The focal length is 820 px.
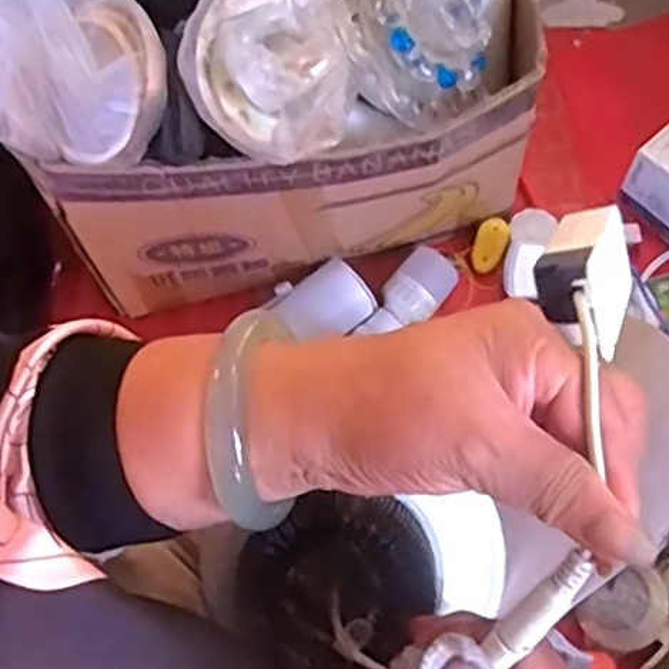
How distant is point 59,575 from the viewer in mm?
226

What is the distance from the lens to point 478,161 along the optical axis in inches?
29.41

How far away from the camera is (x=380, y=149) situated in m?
0.655

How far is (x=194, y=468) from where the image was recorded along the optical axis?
10.78 inches

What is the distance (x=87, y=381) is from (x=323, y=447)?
0.351 ft

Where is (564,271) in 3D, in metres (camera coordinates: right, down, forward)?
(0.076, -0.021, 0.269)

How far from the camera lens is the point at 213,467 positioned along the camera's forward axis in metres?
0.269

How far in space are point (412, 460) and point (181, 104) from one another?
443 millimetres

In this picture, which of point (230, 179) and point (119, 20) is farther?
point (230, 179)

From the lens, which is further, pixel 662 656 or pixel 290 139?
pixel 662 656

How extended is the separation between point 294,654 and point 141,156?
0.424 metres

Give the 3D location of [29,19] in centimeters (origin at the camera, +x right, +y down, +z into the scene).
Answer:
(-20.7, -21.4, 55.7)

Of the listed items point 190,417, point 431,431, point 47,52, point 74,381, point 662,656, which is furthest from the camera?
point 662,656

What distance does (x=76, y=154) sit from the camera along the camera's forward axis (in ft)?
2.097

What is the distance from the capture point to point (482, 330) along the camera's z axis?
0.244m

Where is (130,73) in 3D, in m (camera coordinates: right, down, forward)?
(-0.145, -0.186, 0.585)

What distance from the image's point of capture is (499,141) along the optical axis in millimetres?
734

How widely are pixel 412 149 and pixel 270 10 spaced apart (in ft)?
0.516

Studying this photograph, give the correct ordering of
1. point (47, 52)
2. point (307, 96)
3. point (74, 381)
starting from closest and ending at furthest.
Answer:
point (74, 381)
point (47, 52)
point (307, 96)

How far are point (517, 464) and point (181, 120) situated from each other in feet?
1.477

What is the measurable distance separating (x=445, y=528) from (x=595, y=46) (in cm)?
81.9

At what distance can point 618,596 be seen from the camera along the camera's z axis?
28.25 inches

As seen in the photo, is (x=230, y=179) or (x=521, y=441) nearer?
(x=521, y=441)
